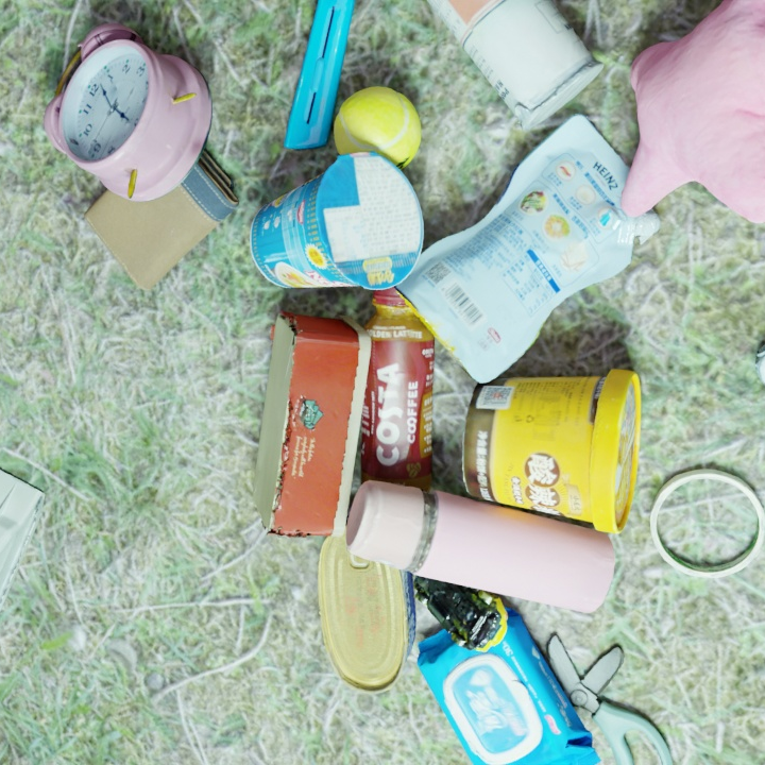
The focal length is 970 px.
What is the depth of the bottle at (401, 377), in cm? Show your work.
Opposite edges: (394, 288), (388, 482)
Actual size ≈ 15.4 cm
Size in pixels = √((394 - 388)² + (482 - 288)²) = 194 px
Depth = focal length × actual size / size in pixels = 970 × 15.4 / 194 = 77.0 cm
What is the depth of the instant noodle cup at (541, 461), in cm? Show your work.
Opposite edges: (463, 450), (639, 450)
Actual size ≈ 13.1 cm
Size in pixels = 639 - 463 = 176 px
Depth = focal length × actual size / size in pixels = 970 × 13.1 / 176 = 72.2 cm
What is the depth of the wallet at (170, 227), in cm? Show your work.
Opposite edges: (111, 253), (220, 164)
Actual size ≈ 11.6 cm
Size in pixels = √((220 - 111)² + (253 - 164)²) = 141 px
Depth = focal length × actual size / size in pixels = 970 × 11.6 / 141 = 79.8 cm
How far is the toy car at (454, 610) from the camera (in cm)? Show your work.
Opposite edges: (416, 595), (507, 615)
Actual size ≈ 7.5 cm
Size in pixels = √((507 - 416)² + (615 - 595)²) = 93 px
Depth = focal length × actual size / size in pixels = 970 × 7.5 / 93 = 78.2 cm
